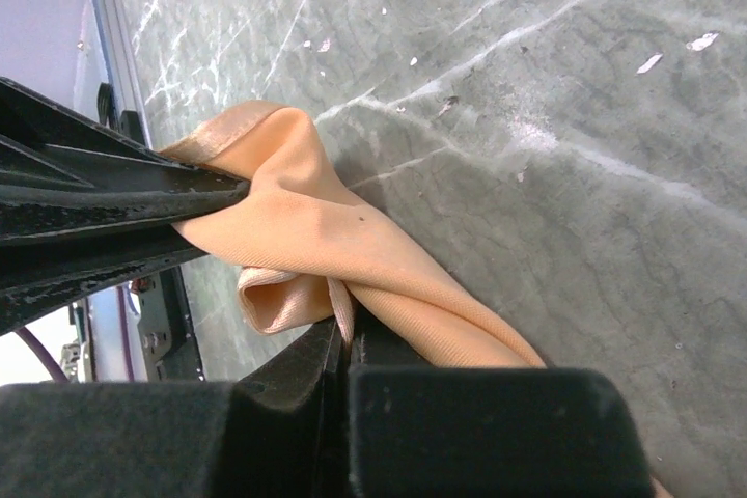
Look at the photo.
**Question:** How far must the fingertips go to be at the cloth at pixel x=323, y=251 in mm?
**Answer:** ~50 mm

